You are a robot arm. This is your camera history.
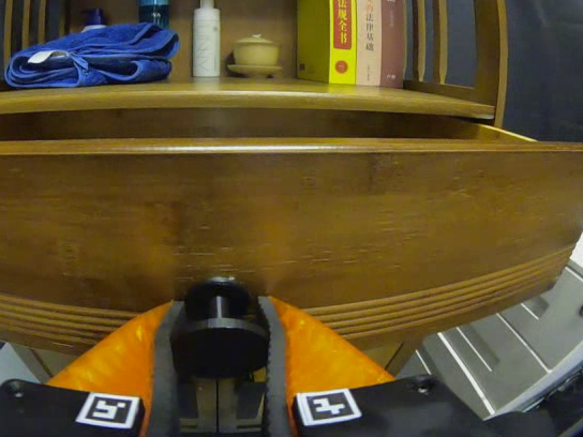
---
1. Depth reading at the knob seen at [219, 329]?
The knob seen at [219, 329] has a depth from the camera of 0.115 m.
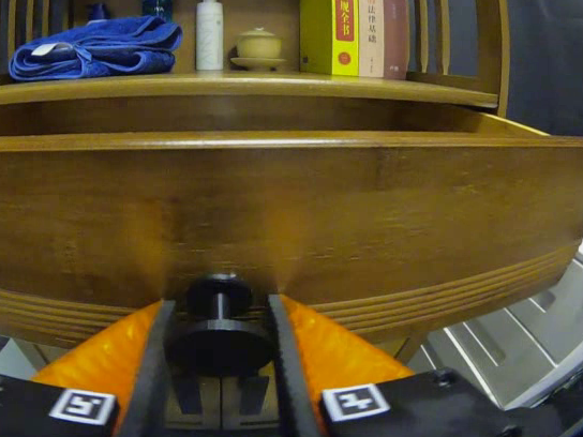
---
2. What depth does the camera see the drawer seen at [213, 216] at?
The estimated depth of the drawer seen at [213, 216] from the camera is 0.134 m.
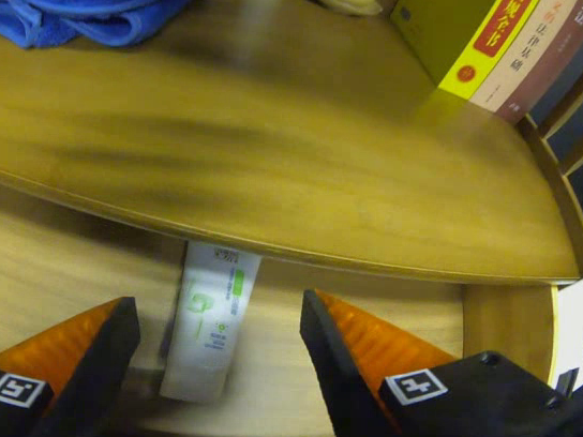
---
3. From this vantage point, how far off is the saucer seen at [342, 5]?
The saucer seen at [342, 5] lies at roughly 0.286 m from the camera.
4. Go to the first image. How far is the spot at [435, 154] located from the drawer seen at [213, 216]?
As the crow flies, the spot at [435, 154] to the drawer seen at [213, 216] is 0.100 m.
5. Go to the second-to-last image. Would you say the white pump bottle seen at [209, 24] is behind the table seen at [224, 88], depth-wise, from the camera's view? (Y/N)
Y
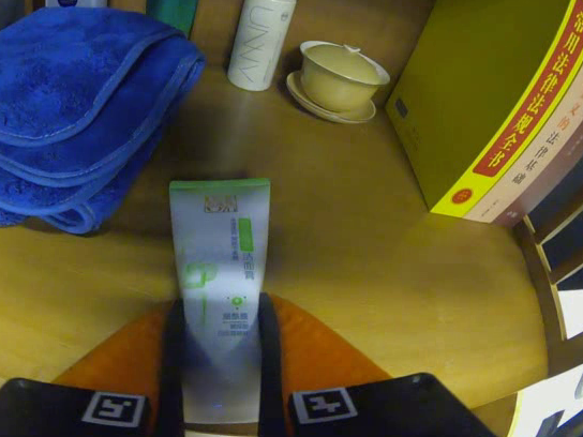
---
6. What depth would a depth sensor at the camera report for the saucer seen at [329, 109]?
In this image, the depth of the saucer seen at [329, 109] is roughly 0.348 m.
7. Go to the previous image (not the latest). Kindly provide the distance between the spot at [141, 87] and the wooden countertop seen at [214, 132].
Straight-line distance, the spot at [141, 87] to the wooden countertop seen at [214, 132]: 0.051 m.
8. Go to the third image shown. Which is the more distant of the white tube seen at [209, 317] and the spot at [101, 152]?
Of the white tube seen at [209, 317] and the spot at [101, 152], the one farther from the camera is the white tube seen at [209, 317].
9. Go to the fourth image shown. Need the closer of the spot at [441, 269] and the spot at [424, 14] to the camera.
For the spot at [441, 269] versus the spot at [424, 14], closer to the camera is the spot at [441, 269].
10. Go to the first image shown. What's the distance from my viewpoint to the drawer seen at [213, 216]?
Judging by eye, the drawer seen at [213, 216] is 0.134 m from the camera.
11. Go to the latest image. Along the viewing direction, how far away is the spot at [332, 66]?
The distance from the camera to the spot at [332, 66] comes out to 0.328 m.
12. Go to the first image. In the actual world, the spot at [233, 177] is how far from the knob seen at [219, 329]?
The real-world distance between the spot at [233, 177] and the knob seen at [219, 329] is approximately 0.064 m.
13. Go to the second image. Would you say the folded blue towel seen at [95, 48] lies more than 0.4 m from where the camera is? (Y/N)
N
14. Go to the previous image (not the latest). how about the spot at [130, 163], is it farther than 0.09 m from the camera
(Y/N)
Y
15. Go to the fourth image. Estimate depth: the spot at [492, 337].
Looking through the camera, the spot at [492, 337] is about 0.231 m away.
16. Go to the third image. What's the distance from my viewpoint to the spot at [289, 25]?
Looking through the camera, the spot at [289, 25] is about 0.250 m away.
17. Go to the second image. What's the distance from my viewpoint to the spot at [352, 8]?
Judging by eye, the spot at [352, 8] is 0.387 m from the camera.
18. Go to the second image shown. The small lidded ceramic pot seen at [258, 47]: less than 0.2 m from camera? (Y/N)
N
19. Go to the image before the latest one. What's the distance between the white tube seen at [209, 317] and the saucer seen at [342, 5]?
The white tube seen at [209, 317] and the saucer seen at [342, 5] are 0.335 m apart.
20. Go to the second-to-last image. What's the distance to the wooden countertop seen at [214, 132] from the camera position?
The camera depth at the wooden countertop seen at [214, 132] is 0.155 m.
